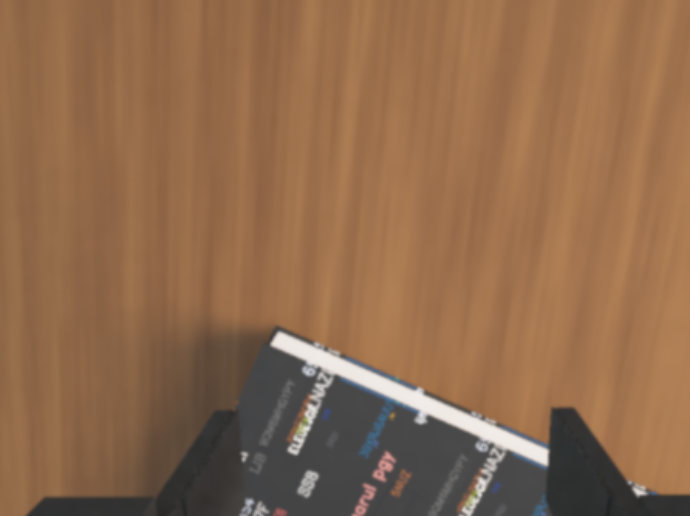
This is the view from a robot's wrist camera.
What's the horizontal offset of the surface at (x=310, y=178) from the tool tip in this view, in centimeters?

left 2.7

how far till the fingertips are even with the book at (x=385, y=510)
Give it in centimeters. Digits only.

6.4

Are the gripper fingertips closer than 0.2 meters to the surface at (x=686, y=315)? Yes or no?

Yes

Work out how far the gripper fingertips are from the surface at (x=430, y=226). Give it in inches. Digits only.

3.5

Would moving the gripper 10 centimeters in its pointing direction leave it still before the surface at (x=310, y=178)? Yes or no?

No

